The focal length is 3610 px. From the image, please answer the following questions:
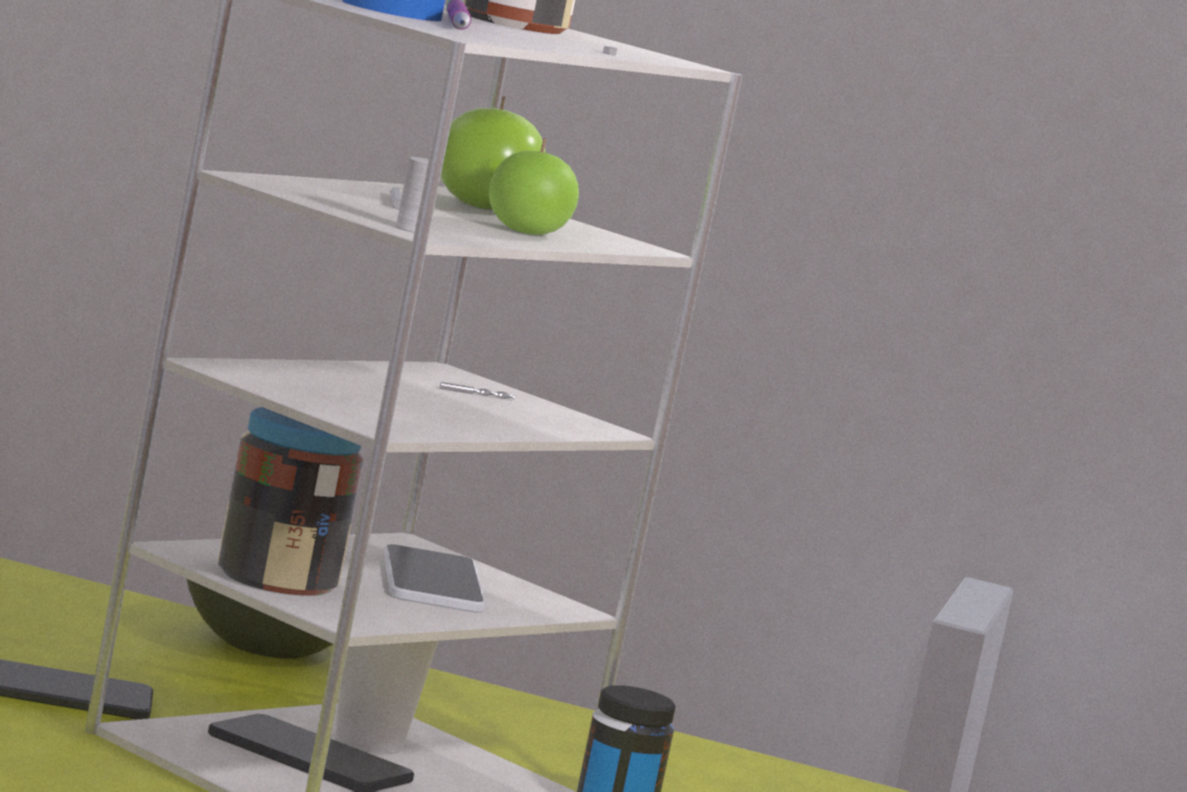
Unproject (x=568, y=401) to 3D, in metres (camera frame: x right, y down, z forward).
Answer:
(-0.041, 0.008, 6.003)

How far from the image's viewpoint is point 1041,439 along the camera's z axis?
5.704 m

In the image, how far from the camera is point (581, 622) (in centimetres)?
265.9

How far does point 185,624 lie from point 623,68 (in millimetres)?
725

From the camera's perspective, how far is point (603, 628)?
2.679m

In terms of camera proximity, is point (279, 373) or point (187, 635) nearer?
point (279, 373)

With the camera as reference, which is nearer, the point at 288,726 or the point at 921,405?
the point at 288,726

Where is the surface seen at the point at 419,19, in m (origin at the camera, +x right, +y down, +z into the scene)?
(-0.121, -0.263, 2.522)

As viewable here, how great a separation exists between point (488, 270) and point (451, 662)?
67.1 centimetres

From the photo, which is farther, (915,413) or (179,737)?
(915,413)

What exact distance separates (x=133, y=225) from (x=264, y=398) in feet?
12.518

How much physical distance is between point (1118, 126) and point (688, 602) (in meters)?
1.061

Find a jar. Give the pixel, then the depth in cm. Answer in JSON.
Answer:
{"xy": [628, 741], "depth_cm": 263.6}

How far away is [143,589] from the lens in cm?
633.7

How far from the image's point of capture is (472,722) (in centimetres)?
287.9

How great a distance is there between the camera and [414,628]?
253.9 cm

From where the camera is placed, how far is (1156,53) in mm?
5584

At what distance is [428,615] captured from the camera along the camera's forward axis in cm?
258.5
